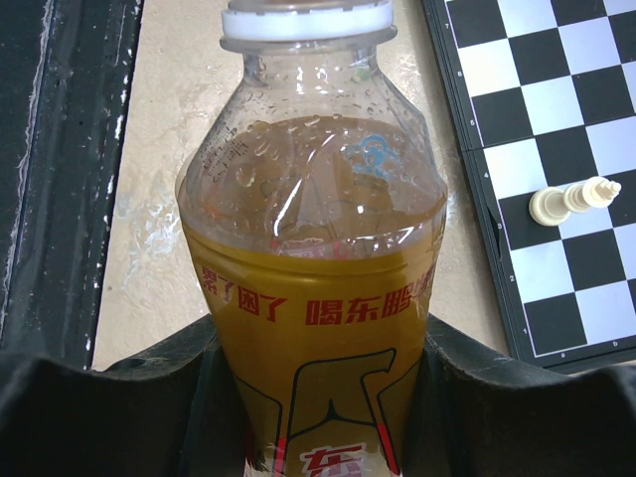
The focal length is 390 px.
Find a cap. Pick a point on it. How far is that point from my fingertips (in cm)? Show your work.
Where the fingertips would meet: pixel (322, 291), depth ≈ 14.9 cm
Cap: pixel (250, 20), depth ≈ 6.1 cm
Ahead = object depth - fingertip depth = 6.1 - 14.9 = -8.8 cm
Right of the fingertips ≈ -1.0 cm
Down from the fingertips ≈ -5.3 cm
Distance = sqrt(ahead^2 + right^2 + down^2) = sqrt((-8.8)^2 + (-1.0)^2 + (-5.3)^2) = 10.3 cm
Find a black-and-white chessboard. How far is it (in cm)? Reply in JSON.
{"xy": [540, 72], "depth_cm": 26.5}
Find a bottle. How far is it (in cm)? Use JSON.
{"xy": [312, 189], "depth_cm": 6.6}
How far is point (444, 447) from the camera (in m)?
0.070
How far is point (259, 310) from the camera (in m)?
0.071
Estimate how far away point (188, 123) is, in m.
0.286
